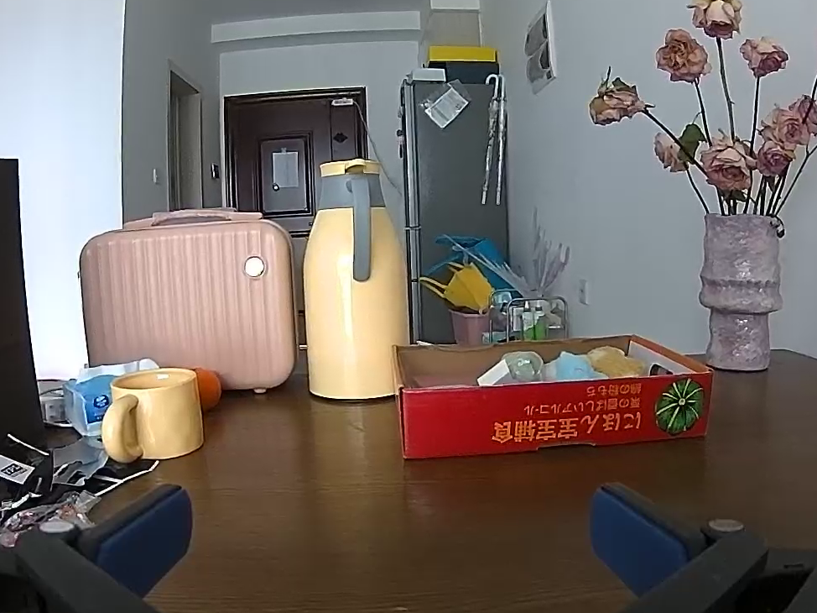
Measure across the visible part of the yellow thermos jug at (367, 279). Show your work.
True size ~ 13.2 cm
Edge pixels: (303, 283), (404, 277)
Size in the image = sqrt((404 - 303)**2 + (283 - 277)**2) = 101 px
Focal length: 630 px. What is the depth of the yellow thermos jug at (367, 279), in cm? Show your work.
Distance = focal length * true size / size in the image = 630 * 13.2 / 101 = 82.3 cm
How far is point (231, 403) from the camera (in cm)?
80.0
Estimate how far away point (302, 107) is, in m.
4.929
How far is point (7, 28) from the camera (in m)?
2.604
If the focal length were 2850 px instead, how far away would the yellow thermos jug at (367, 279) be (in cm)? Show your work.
Distance = focal length * true size / size in the image = 2850 * 13.2 / 101 = 372.5 cm
